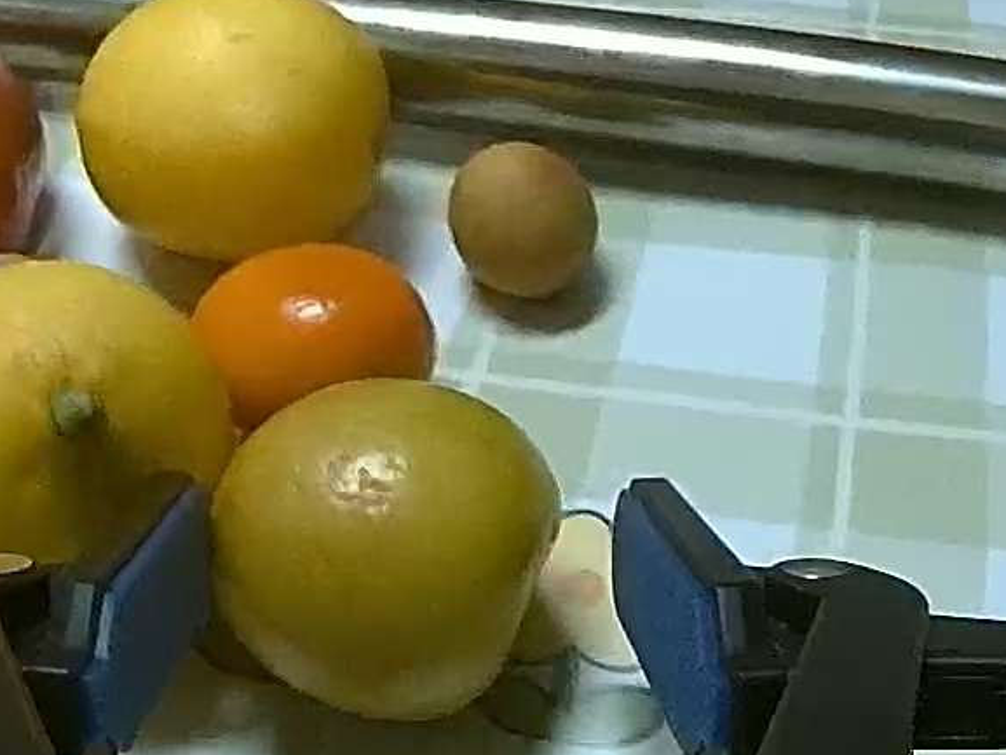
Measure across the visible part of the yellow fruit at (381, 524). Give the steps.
Actual span ≈ 3.9 cm
Opposite edges: (319, 703), (432, 382)
Span in pixels = √((432 − 319)² + (703 − 382)²) = 340 px
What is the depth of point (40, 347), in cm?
16.5
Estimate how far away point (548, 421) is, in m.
0.216
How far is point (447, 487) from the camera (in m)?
0.138
